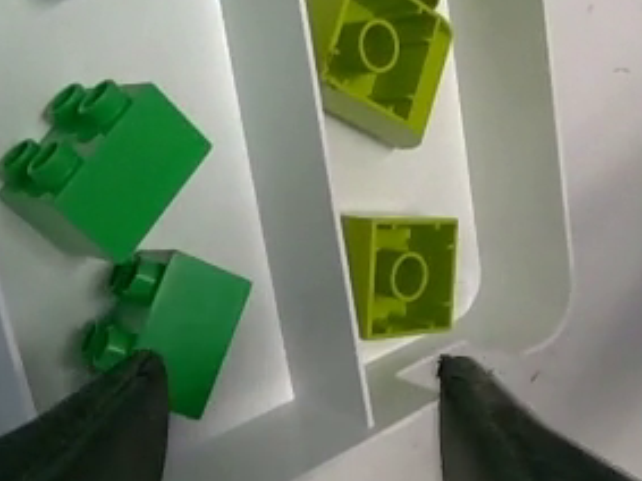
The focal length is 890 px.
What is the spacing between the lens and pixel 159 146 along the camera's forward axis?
0.586 ft

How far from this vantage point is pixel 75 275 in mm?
203

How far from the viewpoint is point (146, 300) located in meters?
0.19

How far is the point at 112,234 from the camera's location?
0.571 feet

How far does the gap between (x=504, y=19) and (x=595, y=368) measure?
15.2 cm

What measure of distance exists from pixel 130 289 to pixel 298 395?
70mm

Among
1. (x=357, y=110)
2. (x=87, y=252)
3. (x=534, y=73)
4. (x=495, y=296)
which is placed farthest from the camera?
(x=495, y=296)

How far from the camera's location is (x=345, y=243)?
235 mm

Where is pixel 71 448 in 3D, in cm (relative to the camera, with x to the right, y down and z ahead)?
(-2.8, 2.3, 9.9)

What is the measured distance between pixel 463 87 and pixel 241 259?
0.09 metres

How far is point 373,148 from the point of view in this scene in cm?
25.6

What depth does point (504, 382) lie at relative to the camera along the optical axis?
1.008 feet

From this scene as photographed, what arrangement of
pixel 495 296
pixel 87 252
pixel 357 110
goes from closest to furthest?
pixel 87 252 → pixel 357 110 → pixel 495 296

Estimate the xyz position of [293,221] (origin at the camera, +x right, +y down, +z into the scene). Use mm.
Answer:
(-7, -5, 223)

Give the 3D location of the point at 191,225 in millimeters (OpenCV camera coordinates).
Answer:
(-32, -4, 221)

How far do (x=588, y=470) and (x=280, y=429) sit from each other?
146 mm

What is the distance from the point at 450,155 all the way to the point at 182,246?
0.10 metres

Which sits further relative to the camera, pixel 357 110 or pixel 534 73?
pixel 534 73

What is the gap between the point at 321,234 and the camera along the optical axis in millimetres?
216

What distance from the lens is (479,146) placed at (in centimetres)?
27.5

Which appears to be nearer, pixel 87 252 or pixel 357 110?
pixel 87 252

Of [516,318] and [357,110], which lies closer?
[357,110]

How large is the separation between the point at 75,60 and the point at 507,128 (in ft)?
0.42
